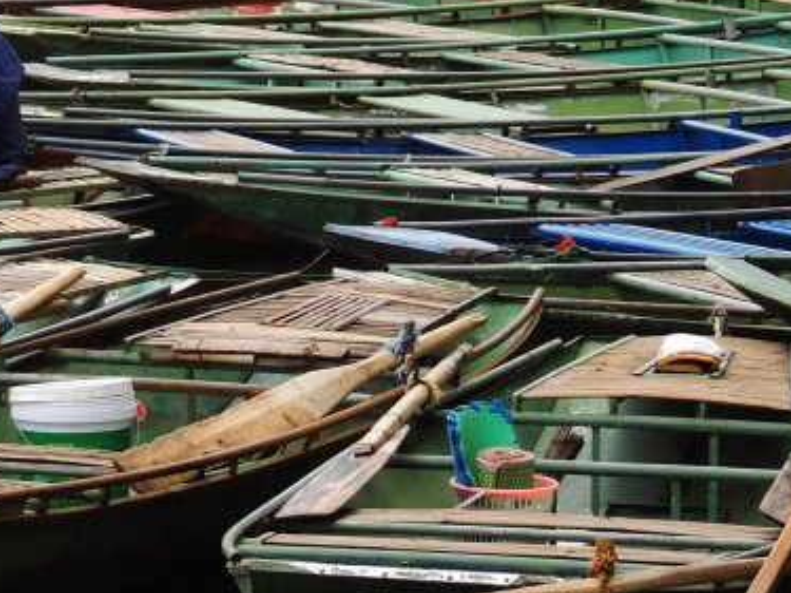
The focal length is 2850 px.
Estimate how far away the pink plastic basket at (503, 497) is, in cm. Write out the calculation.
Edge pixels: (449, 486), (558, 490)
Real size ~ 31.6 cm
Size in pixels = sqrt((558 - 449)**2 + (490 - 486)**2) = 109 px
Depth = focal length * real size / size in pixels = 2850 * 31.6 / 109 = 826.2 cm
